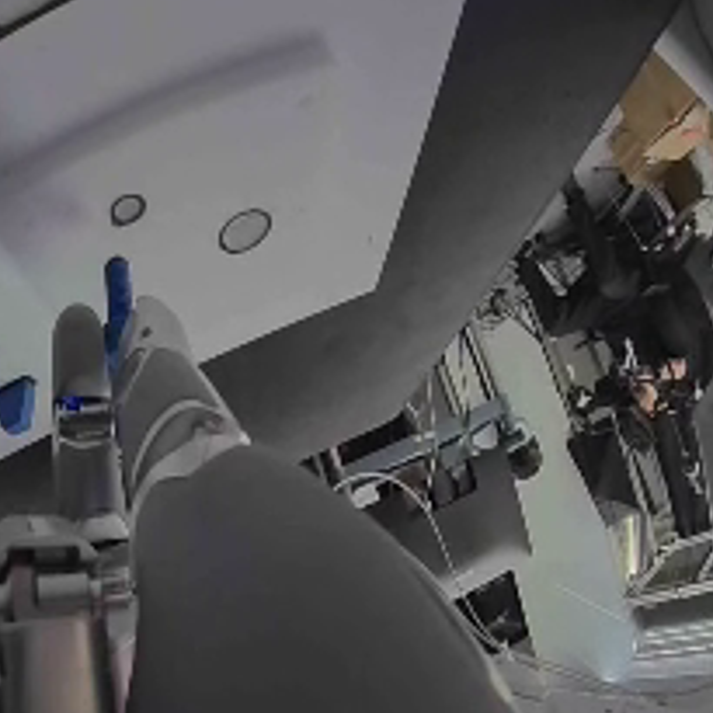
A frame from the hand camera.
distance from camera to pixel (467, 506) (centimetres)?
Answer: 168.0 cm
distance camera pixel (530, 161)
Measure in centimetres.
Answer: 26.4 cm
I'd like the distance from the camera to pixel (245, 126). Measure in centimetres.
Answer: 13.9 cm
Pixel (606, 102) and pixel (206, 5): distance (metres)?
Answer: 0.226 m
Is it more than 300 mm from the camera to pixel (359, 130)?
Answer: No
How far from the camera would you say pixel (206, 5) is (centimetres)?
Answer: 10.7 cm
